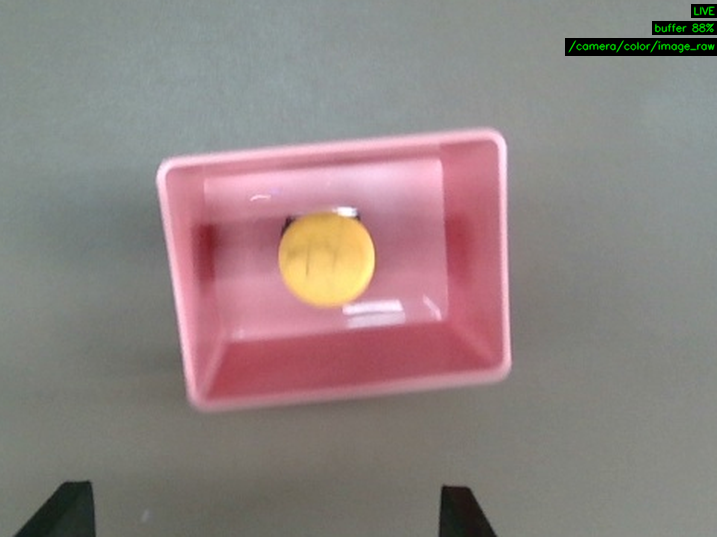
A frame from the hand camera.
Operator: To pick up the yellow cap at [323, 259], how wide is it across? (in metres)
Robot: 0.038 metres
